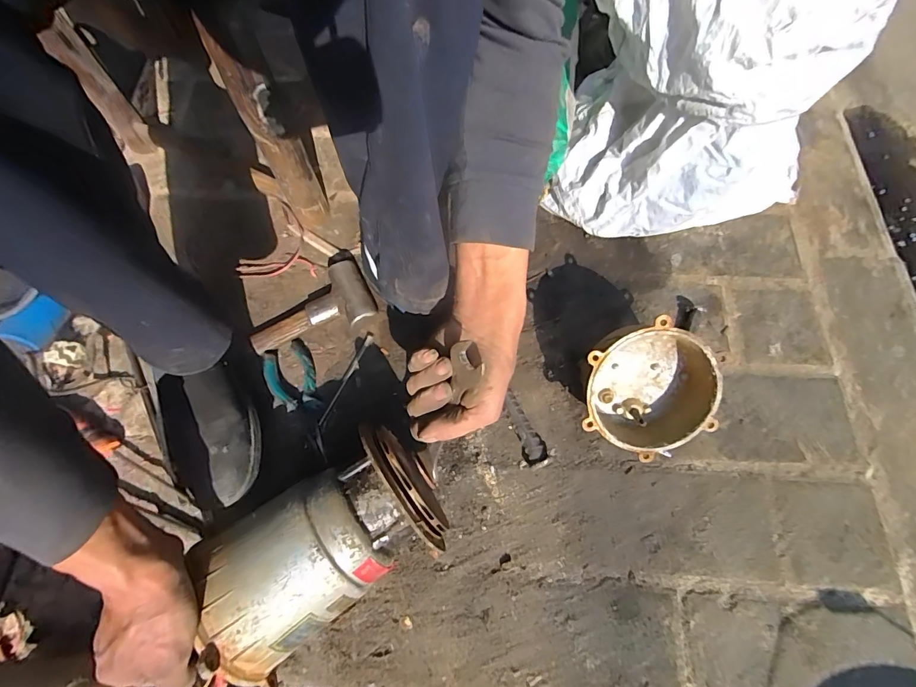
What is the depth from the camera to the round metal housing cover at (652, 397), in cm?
47.5
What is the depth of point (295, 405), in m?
0.522
